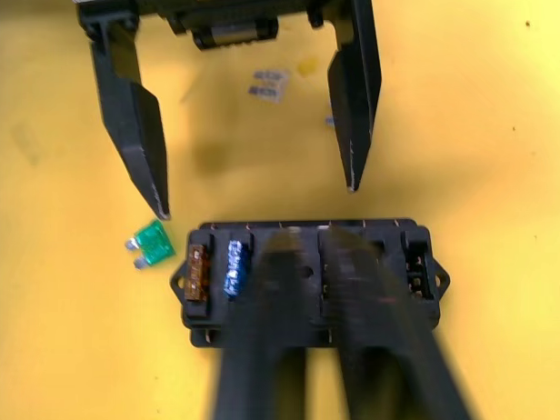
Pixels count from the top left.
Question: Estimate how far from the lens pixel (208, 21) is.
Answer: The z-distance from the camera to pixel (208, 21) is 139 mm.

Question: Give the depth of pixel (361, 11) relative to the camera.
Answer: The camera is separated from pixel (361, 11) by 125 mm.

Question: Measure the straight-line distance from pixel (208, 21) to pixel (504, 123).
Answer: The distance of pixel (208, 21) from pixel (504, 123) is about 145 mm.

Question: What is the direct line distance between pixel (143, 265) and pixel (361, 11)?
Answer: The actual distance between pixel (143, 265) and pixel (361, 11) is close to 133 mm.

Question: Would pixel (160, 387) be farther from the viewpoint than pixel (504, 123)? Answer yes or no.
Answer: no

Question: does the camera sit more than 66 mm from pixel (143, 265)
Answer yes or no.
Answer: yes

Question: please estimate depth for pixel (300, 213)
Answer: By my estimate, pixel (300, 213) is 163 mm from the camera.

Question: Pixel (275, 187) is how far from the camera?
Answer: By my estimate, pixel (275, 187) is 168 mm from the camera.

